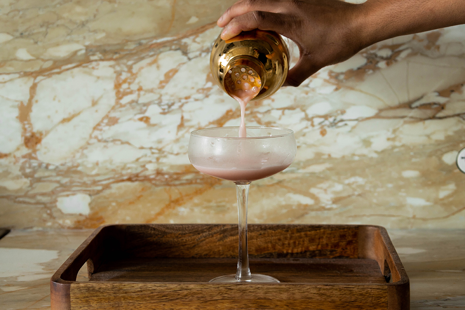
physical length of the wooden tray ... 38.7 centimetres
the gold cocktail shaker_width ... 8.1 centimetres
camera range to the coupe glass ... 65.5 centimetres
range to the pink liquid near 242,172 ... 65.5 centimetres
longest extent of the glass stem ... 10.5 centimetres
the gold cocktail shaker distance from viewpoint ... 65.2 centimetres
